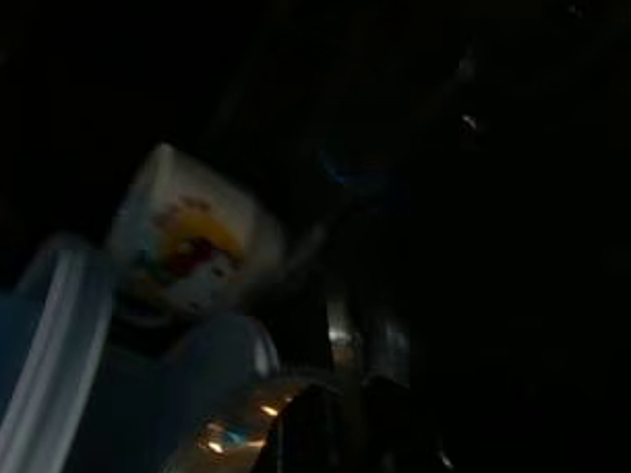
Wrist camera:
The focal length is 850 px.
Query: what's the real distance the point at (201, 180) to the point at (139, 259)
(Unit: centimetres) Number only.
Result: 5.2
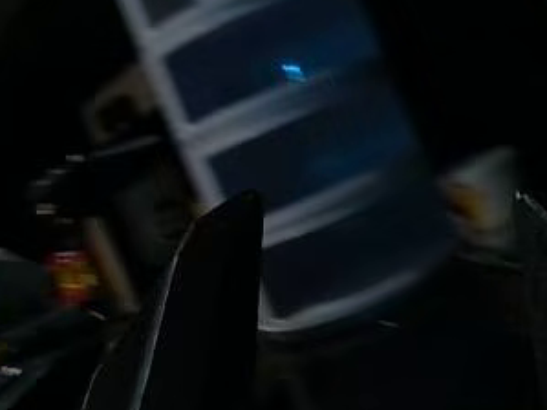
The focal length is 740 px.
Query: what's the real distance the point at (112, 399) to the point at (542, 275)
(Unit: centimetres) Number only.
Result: 5.6
